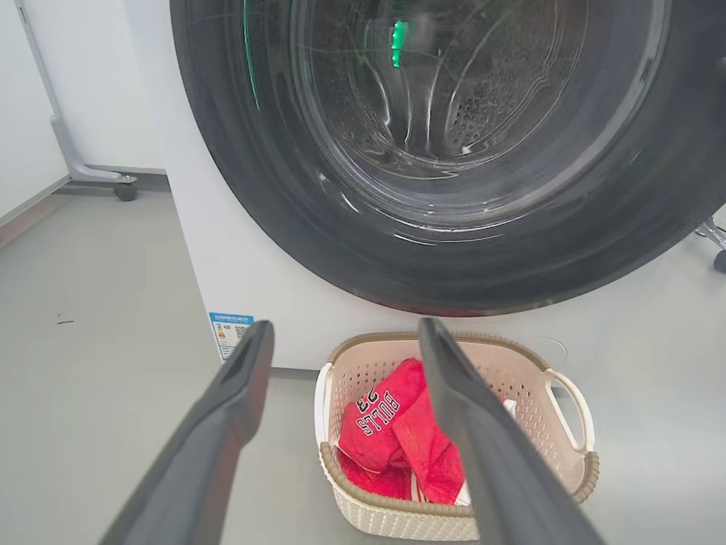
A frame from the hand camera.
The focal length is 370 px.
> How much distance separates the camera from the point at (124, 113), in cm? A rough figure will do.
Somewhere near 89 cm.
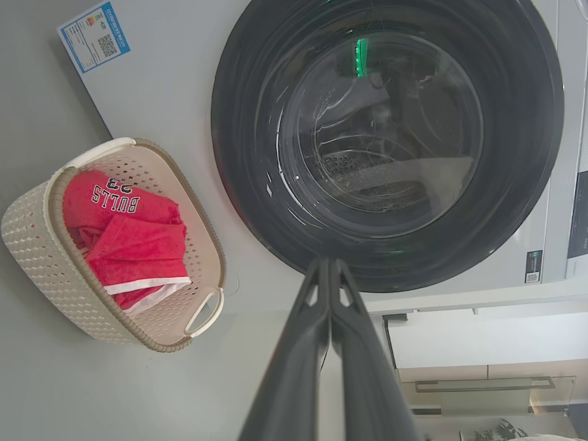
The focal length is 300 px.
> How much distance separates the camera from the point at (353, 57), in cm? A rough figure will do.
Somewhere near 41 cm.
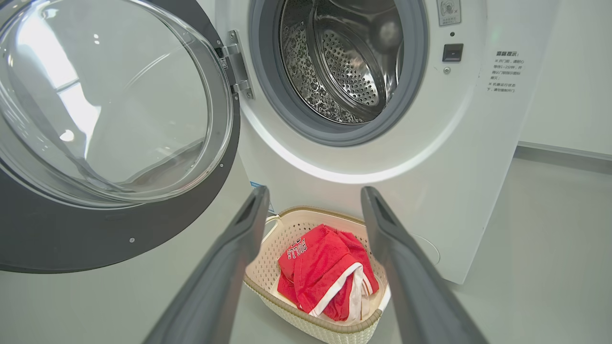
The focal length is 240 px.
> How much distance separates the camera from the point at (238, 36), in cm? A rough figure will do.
Somewhere near 44 cm.
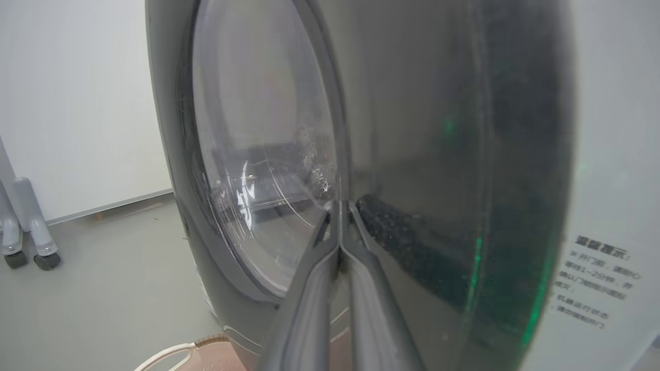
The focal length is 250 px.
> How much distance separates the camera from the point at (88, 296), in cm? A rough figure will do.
Somewhere near 64 cm.
